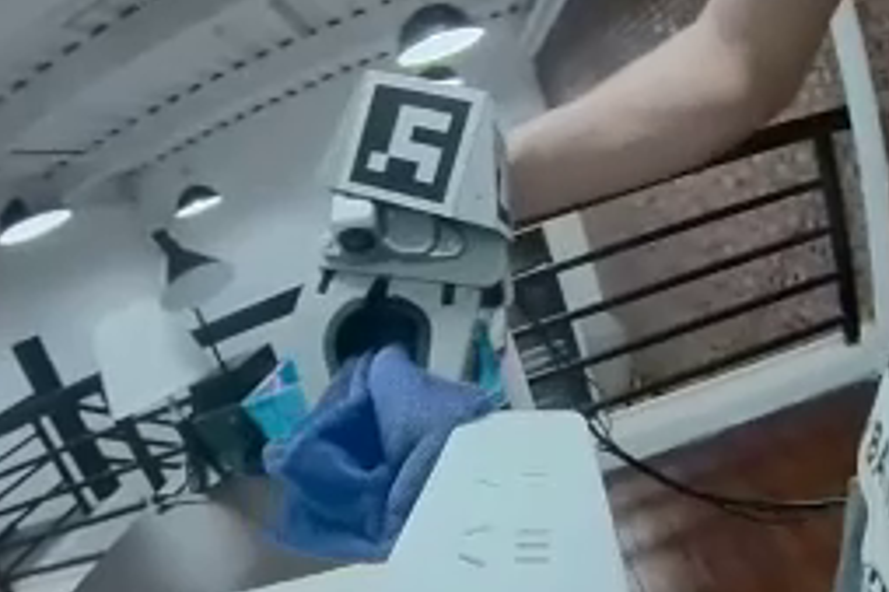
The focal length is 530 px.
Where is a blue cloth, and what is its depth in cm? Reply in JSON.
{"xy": [355, 471], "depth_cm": 20.6}
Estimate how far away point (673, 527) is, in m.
1.441
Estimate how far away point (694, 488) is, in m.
1.572
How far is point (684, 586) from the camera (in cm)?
123.1
